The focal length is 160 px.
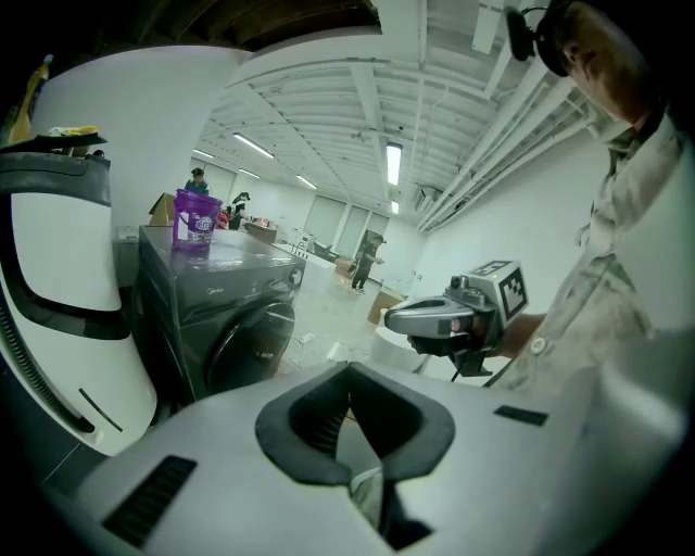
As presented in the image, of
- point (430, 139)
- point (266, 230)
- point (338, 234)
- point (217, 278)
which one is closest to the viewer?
point (217, 278)

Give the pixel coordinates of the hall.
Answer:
(370, 262)

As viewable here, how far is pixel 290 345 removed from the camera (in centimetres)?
183.7

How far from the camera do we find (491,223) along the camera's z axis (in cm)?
154.7

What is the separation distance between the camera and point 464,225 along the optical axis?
7.956 feet

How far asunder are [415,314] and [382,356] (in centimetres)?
199.4

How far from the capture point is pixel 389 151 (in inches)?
71.77

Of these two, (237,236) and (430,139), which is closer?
(237,236)

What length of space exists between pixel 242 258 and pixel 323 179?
567.6cm

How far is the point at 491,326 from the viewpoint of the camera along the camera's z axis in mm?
154

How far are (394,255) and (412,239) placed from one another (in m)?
0.781

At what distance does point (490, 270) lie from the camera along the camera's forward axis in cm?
17.2

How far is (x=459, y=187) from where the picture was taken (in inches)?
79.03

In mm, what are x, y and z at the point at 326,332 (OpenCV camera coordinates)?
(-275, 773, 2373)

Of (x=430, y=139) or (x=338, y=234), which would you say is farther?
(x=338, y=234)

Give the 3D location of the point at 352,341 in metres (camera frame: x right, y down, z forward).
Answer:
(0.116, 0.916, 2.394)

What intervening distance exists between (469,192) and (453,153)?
0.682 m

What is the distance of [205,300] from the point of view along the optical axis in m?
0.367
